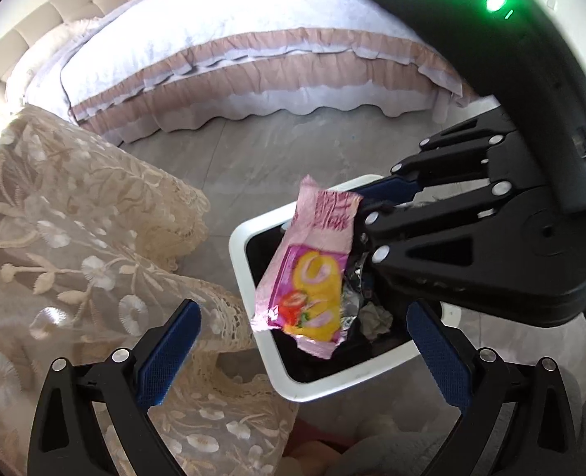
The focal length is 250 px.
**Question:** For this photo, is the point at (290, 272) or the point at (139, 253) closer to the camera?
**Answer:** Comparing the point at (290, 272) with the point at (139, 253), the nearer to the camera is the point at (290, 272).

**Question:** Camera-to-point at (336, 294) range, in cm? Roughly is fine.
**Answer:** The point at (336, 294) appears at a camera distance of 11 cm.

**Question:** Find which of the point at (326, 407) and the point at (385, 144) lies farther from the camera.
**Answer:** When the point at (326, 407) and the point at (385, 144) are compared by camera distance, the farther is the point at (385, 144).

**Question:** Given the point at (296, 431) and the point at (183, 69), return the one farther from the camera.
**Answer:** Of the point at (296, 431) and the point at (183, 69), the more distant from the viewpoint is the point at (183, 69).

**Question:** Can you measure the point at (326, 407) to the point at (336, 294), in cm? Roughly is fine.
**Answer:** Going straight from the point at (326, 407) to the point at (336, 294) covers 47 cm.

